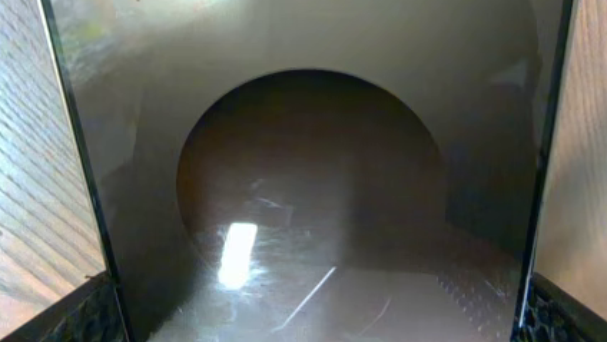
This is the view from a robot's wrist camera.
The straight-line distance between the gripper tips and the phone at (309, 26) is 5.7 cm.
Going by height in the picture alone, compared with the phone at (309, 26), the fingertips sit lower.
